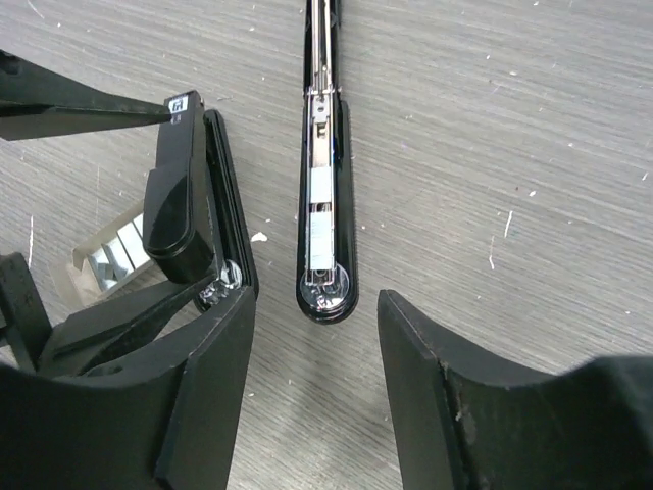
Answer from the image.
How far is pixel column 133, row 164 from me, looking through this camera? approximately 11.8 inches
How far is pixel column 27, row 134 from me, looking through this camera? approximately 6.5 inches
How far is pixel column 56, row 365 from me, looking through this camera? approximately 5.7 inches
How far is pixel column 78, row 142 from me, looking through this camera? approximately 12.5 inches
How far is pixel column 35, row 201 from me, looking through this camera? approximately 12.0 inches
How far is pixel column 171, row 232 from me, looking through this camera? approximately 7.5 inches
